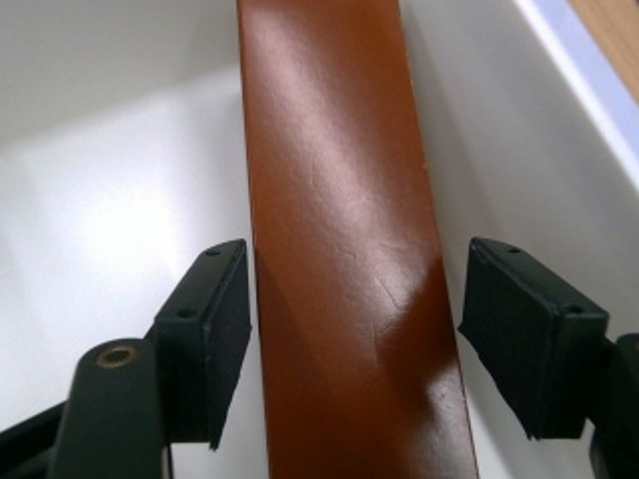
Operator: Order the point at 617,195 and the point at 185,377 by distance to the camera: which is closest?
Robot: the point at 185,377
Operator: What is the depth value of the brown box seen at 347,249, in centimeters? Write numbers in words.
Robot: nine centimetres
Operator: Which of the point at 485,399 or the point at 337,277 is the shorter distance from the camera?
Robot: the point at 337,277
